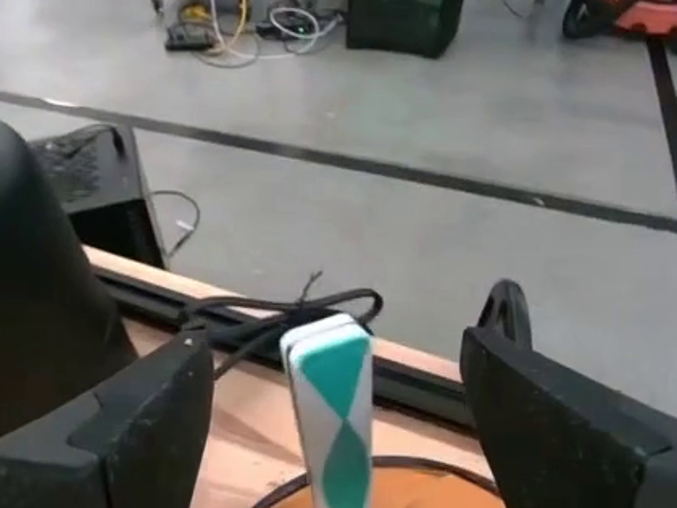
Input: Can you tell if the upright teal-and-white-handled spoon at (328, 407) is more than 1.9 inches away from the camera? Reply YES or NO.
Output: YES.
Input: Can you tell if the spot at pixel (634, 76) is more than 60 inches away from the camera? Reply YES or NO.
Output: YES.
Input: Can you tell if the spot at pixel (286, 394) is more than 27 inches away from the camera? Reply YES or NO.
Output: NO.
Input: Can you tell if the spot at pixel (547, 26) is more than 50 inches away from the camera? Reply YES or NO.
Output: YES.
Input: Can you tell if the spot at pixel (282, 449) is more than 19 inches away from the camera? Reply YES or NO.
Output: NO.
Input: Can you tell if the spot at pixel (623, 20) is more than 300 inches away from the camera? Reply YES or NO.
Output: NO.
